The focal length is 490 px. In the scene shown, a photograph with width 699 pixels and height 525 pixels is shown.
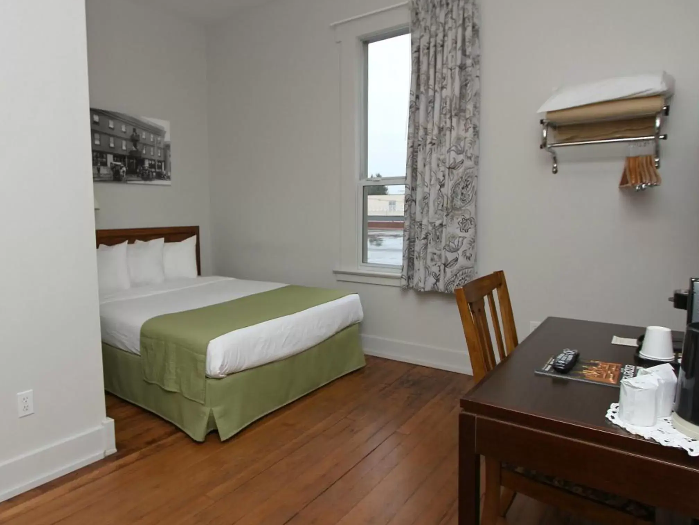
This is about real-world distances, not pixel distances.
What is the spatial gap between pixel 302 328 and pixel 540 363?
5.42 ft

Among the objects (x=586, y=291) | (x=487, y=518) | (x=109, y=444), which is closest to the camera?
(x=487, y=518)

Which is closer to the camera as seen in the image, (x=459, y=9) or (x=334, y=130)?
(x=459, y=9)

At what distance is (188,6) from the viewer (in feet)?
13.3

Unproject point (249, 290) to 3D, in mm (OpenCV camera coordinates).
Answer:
(-759, 210, 3623)

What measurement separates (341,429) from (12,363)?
1.63m

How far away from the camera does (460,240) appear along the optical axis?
3.35m

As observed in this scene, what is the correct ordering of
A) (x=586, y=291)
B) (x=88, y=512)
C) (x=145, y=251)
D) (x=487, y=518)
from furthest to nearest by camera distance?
(x=145, y=251) > (x=586, y=291) > (x=88, y=512) > (x=487, y=518)

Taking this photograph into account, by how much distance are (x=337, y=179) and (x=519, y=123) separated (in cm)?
138

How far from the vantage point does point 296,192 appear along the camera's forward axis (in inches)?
163

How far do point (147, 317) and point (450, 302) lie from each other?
2.04m

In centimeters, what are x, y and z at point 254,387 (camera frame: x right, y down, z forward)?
(-53, 69, 265)

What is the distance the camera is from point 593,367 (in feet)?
4.91

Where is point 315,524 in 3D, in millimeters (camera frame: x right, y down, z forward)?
(-135, 997, 1870)

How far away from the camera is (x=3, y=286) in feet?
6.10

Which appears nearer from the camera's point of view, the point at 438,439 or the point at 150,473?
the point at 150,473

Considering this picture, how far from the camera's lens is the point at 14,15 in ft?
6.04

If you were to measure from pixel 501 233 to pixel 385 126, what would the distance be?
47.9 inches

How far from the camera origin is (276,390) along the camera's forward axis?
111 inches

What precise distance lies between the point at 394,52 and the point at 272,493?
311 centimetres

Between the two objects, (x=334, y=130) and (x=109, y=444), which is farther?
(x=334, y=130)

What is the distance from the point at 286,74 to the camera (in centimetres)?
409

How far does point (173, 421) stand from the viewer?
261 centimetres
